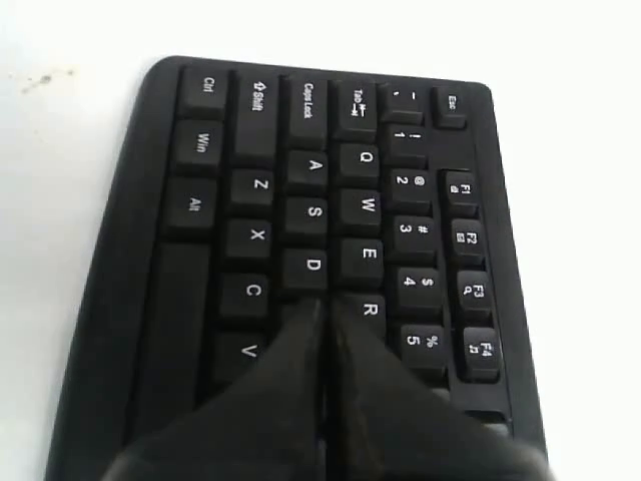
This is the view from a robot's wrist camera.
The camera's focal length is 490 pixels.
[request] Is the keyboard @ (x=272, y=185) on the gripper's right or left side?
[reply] left
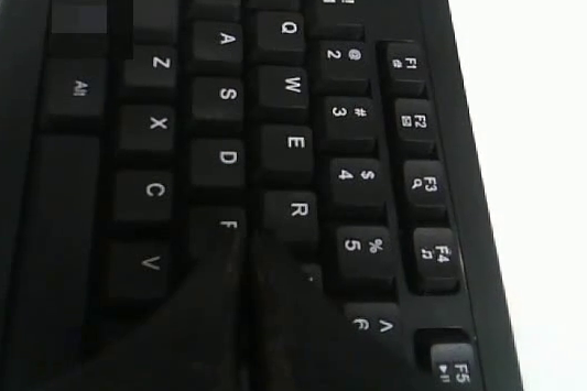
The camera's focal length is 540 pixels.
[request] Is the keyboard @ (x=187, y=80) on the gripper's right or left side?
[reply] left
